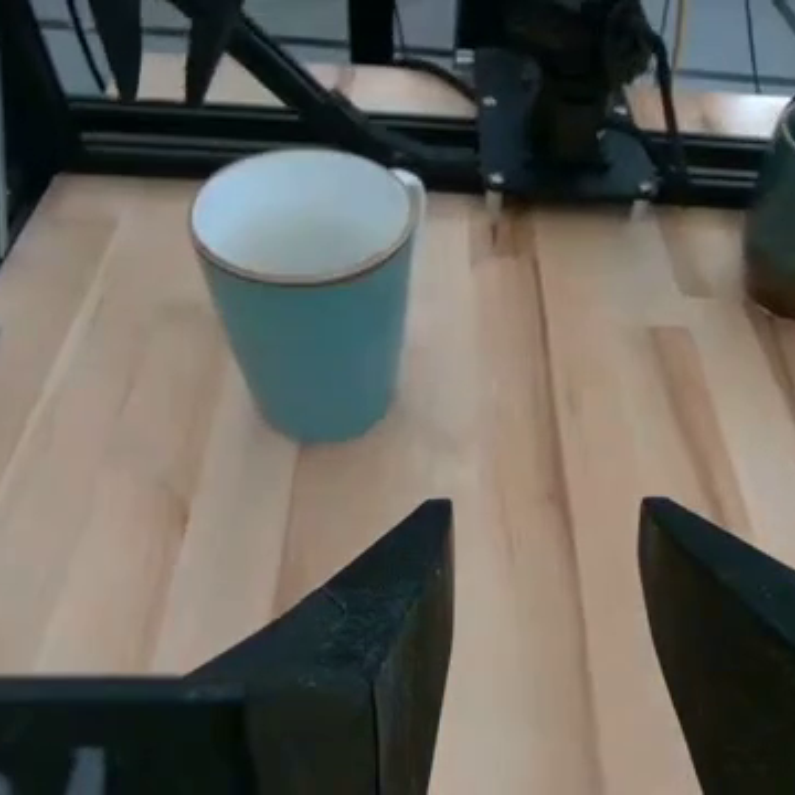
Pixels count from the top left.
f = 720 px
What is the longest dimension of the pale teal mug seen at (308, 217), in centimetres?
13.6 centimetres.
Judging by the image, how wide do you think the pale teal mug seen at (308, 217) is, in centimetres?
8.5 centimetres.
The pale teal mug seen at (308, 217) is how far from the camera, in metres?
0.303 metres.
